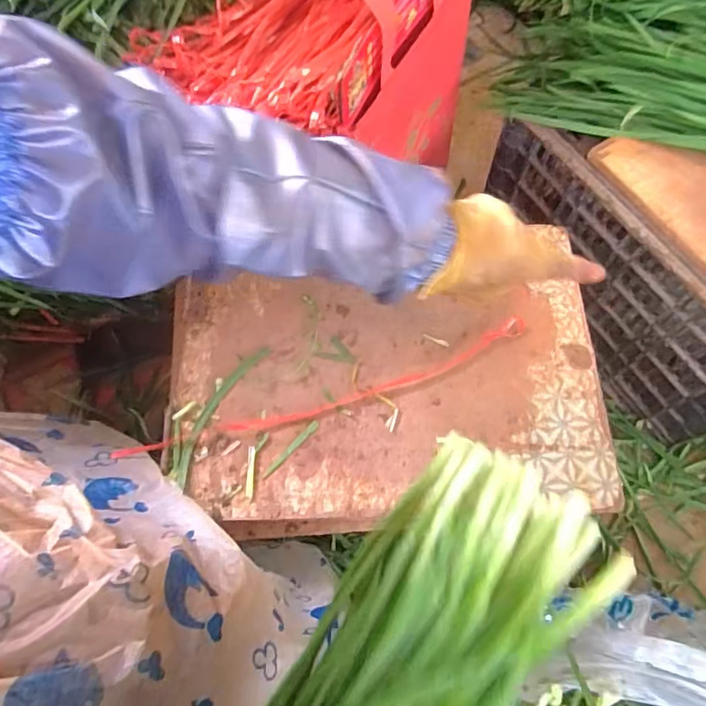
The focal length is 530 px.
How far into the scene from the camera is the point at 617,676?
40.2cm

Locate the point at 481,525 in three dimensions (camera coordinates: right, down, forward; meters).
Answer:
(0.062, 0.083, 0.253)

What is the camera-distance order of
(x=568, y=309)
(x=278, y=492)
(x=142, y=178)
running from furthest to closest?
(x=568, y=309) → (x=278, y=492) → (x=142, y=178)

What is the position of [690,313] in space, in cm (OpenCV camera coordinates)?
(38.6, -4.5, 60.1)

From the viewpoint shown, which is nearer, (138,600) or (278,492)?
(138,600)

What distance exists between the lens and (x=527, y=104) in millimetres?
644

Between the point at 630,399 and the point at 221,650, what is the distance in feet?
2.22

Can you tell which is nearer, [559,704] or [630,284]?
[559,704]

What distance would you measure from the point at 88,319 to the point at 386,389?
0.54 m

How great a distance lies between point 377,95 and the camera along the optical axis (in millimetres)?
509

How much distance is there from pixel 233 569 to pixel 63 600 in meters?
0.12

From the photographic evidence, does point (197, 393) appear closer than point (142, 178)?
No

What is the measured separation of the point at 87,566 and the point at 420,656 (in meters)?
0.20

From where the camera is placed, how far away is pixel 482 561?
0.25 metres

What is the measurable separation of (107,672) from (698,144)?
2.372 feet

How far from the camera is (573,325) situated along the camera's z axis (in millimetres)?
552

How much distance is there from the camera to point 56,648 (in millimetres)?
280

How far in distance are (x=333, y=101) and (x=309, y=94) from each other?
0.03m

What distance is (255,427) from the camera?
52.0cm

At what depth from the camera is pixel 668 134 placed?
596 mm

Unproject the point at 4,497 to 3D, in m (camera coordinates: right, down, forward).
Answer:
(-0.215, 0.089, 0.324)

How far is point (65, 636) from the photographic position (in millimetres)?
282

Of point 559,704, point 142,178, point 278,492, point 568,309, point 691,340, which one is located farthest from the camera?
point 691,340
